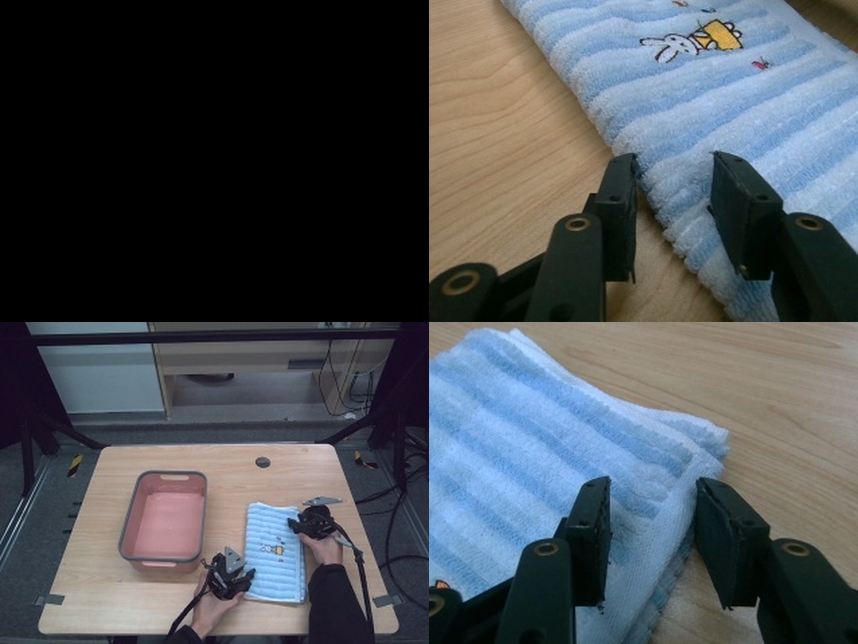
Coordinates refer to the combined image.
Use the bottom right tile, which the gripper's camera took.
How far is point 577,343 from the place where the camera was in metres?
0.168

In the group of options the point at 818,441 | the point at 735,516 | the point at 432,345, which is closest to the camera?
the point at 735,516

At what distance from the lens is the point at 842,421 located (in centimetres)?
13.8

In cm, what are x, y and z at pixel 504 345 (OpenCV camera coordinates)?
(-6.2, -6.1, 12.6)

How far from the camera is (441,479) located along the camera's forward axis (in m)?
0.105

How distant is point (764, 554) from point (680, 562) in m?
0.040

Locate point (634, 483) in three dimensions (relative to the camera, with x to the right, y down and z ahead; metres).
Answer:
(-0.003, 0.000, 0.091)

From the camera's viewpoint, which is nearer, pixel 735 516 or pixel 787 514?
pixel 735 516

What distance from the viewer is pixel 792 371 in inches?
6.08

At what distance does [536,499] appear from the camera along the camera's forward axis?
102 millimetres

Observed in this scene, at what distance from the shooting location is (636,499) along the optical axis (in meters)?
0.089

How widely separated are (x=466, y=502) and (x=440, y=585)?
3.3 centimetres

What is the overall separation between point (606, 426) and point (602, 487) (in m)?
0.040

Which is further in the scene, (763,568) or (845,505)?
(845,505)

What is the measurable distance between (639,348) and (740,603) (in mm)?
143

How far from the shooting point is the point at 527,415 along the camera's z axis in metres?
0.118

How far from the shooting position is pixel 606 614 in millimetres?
73
